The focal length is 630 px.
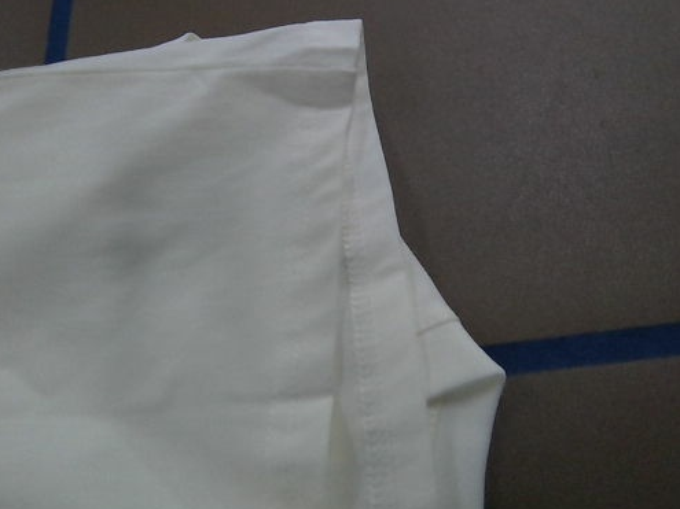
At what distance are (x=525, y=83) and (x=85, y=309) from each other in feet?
0.58

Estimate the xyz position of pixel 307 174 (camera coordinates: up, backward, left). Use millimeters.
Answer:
(29, -228, 12)

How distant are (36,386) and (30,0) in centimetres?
18.9

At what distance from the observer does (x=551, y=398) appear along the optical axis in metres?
0.19

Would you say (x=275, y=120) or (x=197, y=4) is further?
(x=197, y=4)

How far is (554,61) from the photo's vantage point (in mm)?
234

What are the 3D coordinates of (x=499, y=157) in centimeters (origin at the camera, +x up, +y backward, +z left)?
(3.4, -22.3, -5.6)

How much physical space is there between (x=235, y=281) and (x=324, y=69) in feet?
0.30

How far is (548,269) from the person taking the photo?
20.3 centimetres

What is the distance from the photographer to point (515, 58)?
23.8cm

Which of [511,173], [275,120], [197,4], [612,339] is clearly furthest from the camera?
[197,4]

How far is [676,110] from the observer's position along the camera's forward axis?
21.8cm

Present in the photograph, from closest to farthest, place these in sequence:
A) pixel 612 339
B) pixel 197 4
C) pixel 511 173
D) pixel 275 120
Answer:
pixel 612 339 → pixel 511 173 → pixel 275 120 → pixel 197 4

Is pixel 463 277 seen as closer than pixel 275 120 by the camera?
Yes

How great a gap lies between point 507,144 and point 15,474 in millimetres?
190

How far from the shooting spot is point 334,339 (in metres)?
0.20

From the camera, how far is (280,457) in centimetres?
18.8

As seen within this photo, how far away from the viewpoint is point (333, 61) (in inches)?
9.61

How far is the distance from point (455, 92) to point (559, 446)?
129mm

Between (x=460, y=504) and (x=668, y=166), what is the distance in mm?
129

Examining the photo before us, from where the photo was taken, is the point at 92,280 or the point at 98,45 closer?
the point at 92,280

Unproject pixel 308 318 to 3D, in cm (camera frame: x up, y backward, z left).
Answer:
(-2.1, -20.7, 1.0)

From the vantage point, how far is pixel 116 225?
22.7 centimetres
